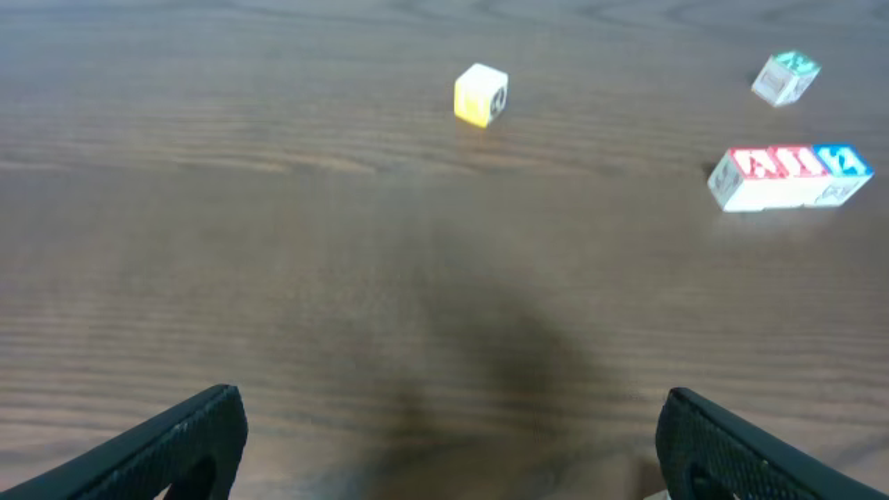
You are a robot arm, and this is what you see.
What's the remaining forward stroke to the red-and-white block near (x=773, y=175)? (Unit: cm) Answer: I'd say 21.3 centimetres.
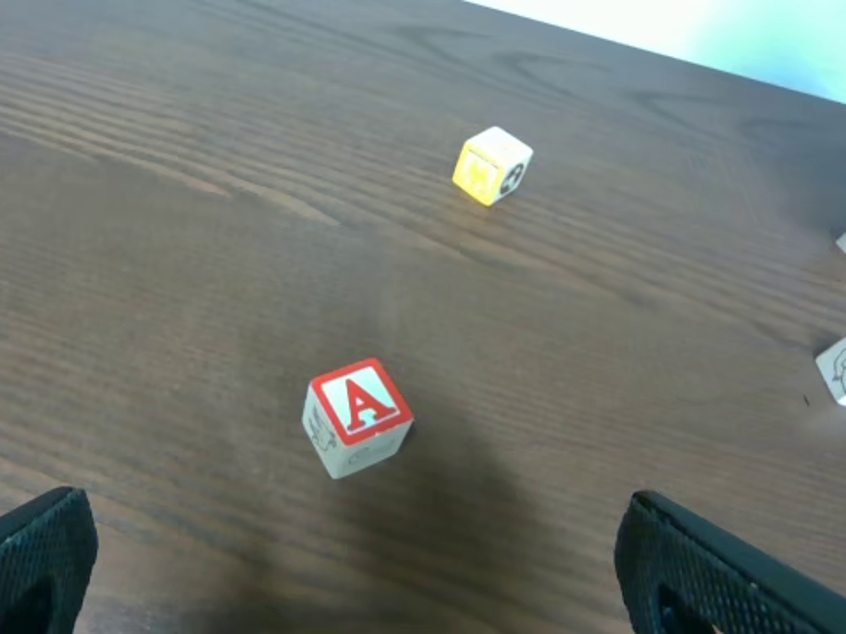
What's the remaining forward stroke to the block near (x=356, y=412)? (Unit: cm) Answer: I'd say 10.0 centimetres.
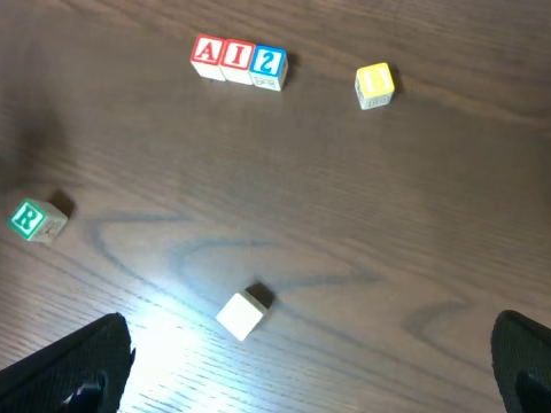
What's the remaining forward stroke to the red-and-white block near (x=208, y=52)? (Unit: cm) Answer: I'd say 32.0 centimetres.
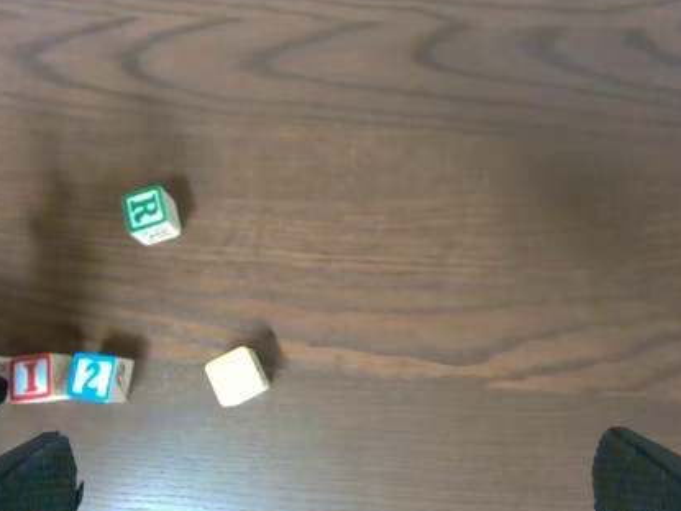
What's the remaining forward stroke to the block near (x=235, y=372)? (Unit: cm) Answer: I'd say 21.9 centimetres.
